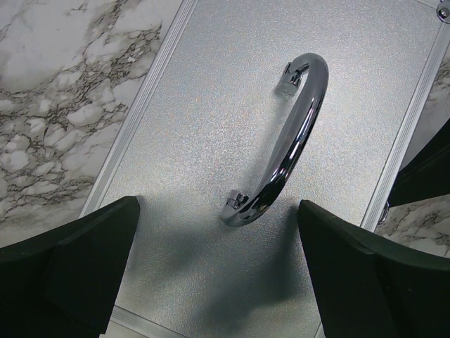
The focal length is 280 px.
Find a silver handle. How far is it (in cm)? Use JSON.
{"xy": [242, 209], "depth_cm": 12.3}
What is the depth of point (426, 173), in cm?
19.3
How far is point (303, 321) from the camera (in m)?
0.150
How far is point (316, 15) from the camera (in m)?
0.162
